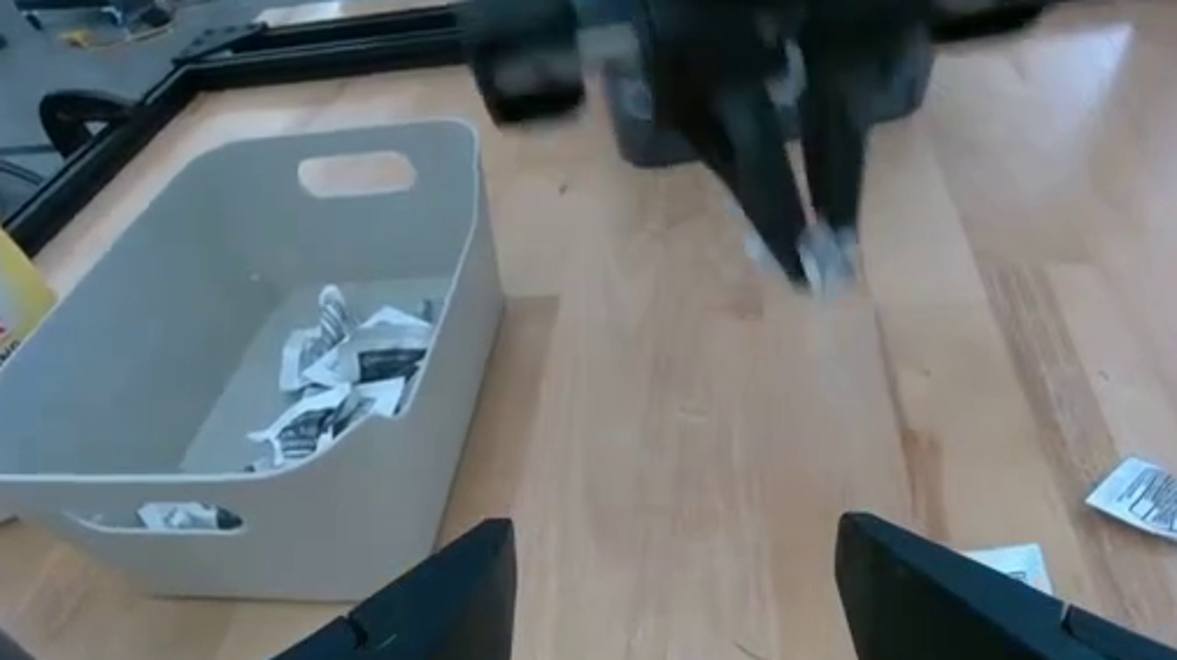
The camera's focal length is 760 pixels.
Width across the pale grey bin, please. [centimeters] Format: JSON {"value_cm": 20.9}
